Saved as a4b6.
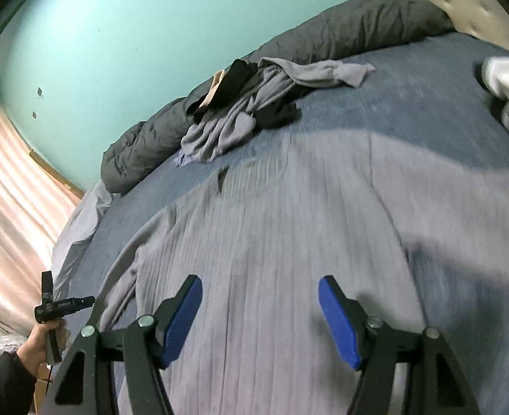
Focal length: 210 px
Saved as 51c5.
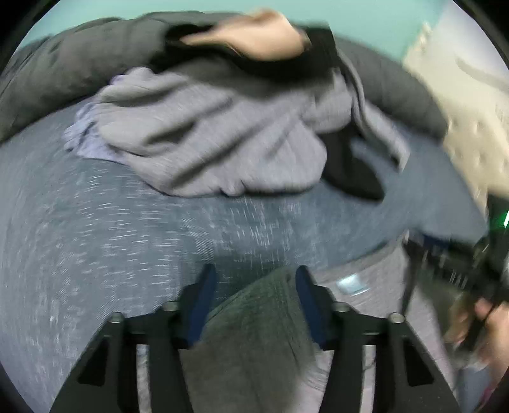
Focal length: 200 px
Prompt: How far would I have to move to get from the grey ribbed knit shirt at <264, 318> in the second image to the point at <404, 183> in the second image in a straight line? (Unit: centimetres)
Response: 34.8 cm

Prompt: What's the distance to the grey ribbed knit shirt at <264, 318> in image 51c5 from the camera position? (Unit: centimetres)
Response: 13.7 cm

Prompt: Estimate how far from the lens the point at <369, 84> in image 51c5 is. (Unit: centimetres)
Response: 34.8 cm

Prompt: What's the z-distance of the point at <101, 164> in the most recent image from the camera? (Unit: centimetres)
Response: 17.1 cm

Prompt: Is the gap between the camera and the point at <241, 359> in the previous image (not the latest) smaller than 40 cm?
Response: yes

